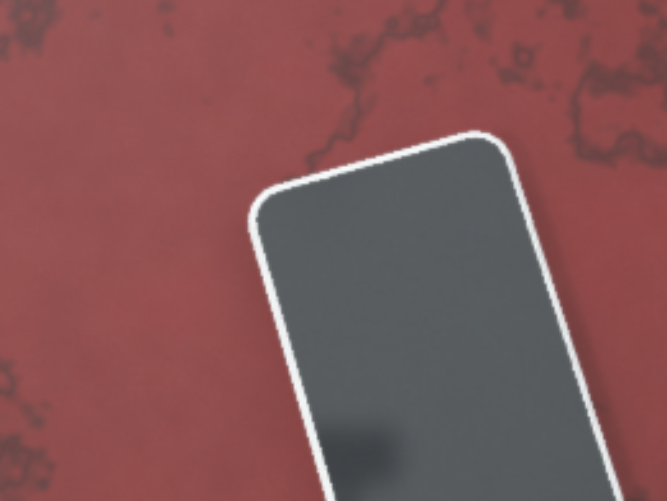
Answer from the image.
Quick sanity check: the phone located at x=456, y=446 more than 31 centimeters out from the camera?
no
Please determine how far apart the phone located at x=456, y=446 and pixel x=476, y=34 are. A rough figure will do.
11 centimeters
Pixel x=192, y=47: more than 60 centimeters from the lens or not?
no
